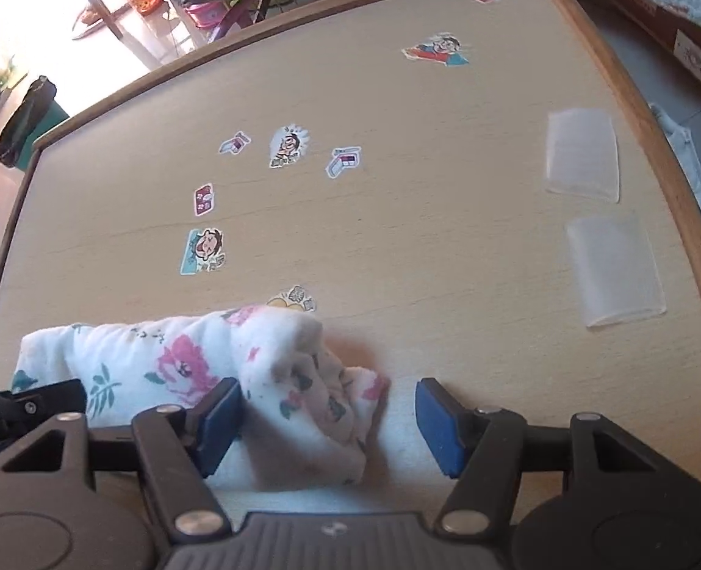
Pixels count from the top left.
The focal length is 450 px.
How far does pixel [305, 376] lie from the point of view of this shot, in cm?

14.5

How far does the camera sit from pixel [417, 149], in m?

0.218

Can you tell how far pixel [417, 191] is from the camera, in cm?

20.9

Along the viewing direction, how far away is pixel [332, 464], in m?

0.147

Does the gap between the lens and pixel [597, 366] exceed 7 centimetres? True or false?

true

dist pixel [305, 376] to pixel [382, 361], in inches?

1.8

